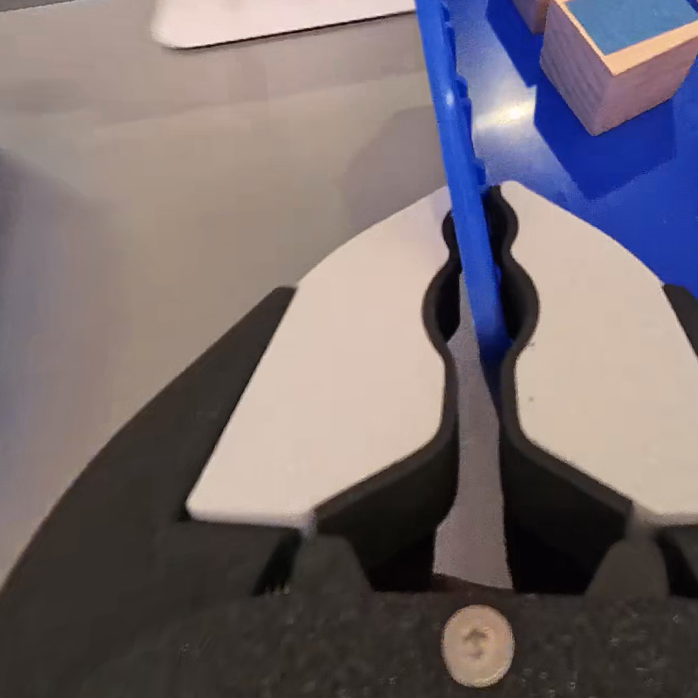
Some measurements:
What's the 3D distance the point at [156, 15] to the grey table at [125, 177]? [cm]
Approximately 16.4 cm.

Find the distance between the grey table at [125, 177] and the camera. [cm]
Approximately 37.0 cm.

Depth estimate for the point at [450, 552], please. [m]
Approximately 0.238 m.

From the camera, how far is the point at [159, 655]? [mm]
Approximately 59 mm.

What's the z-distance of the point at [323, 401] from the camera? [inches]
Approximately 3.2 in.

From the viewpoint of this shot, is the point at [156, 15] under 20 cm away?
No.

